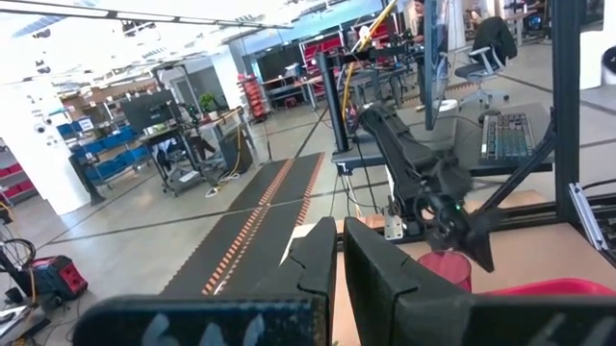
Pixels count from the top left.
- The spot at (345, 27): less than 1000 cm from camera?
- Yes.
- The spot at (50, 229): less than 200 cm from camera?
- No.
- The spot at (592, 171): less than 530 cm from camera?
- Yes.
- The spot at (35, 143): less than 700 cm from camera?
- Yes.
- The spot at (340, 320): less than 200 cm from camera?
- Yes.
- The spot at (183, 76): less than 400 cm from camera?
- No.
